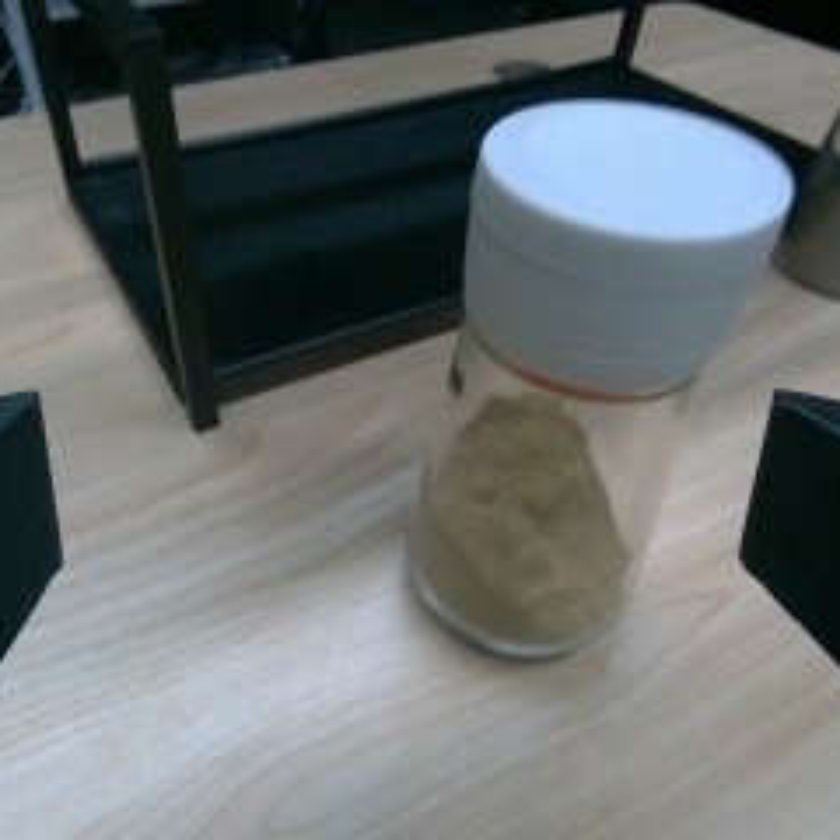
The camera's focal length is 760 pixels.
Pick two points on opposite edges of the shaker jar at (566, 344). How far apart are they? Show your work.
Physical size ≈ 13.8 cm
Edge pixels: (450, 629), (662, 110)
Size in pixels = √((662 - 450)² + (629 - 110)²) = 561 px
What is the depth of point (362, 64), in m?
0.586
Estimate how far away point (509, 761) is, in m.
0.191
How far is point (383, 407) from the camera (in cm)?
29.0
